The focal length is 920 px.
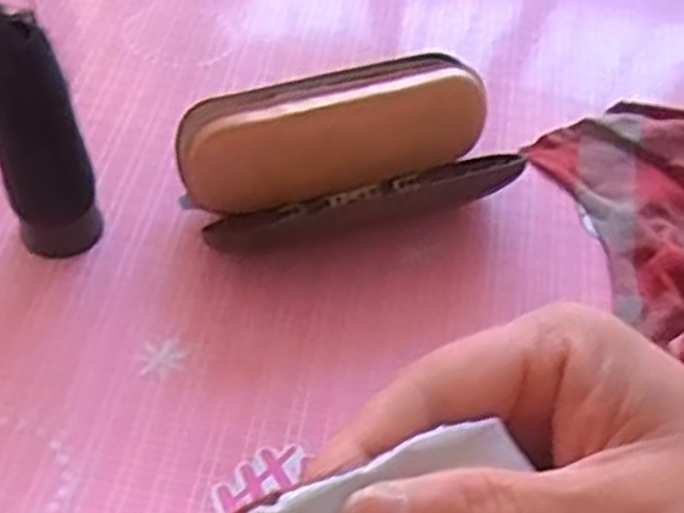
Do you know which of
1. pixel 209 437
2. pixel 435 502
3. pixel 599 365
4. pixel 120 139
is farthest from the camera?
pixel 120 139

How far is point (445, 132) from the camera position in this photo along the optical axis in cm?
45.4

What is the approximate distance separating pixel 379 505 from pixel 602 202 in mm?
345

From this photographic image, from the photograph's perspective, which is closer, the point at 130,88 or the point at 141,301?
the point at 141,301

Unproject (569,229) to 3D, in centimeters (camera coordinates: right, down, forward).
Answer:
(11.6, -1.4, 46.8)

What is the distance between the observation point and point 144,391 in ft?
1.282

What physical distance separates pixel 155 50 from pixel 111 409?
23.3 cm

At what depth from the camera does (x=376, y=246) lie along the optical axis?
1.466 feet

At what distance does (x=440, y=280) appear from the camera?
17.38 inches

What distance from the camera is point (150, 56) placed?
1.718 ft

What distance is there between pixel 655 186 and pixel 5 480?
1.143 feet

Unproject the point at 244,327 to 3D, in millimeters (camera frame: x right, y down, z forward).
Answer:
(-44, 32, 417)

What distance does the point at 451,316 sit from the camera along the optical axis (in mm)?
428

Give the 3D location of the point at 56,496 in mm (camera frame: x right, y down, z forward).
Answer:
(-112, 94, 359)

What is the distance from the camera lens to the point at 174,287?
1.388 ft

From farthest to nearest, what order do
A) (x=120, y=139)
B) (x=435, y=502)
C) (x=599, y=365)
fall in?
1. (x=120, y=139)
2. (x=599, y=365)
3. (x=435, y=502)

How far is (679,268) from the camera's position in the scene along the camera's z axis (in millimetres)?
443

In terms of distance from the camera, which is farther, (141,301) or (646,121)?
(646,121)

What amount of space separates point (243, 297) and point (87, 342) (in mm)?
73

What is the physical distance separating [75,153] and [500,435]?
263 millimetres

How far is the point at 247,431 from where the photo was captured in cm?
38.4

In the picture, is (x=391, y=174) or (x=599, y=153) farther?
(x=599, y=153)

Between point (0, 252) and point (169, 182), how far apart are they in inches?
3.41
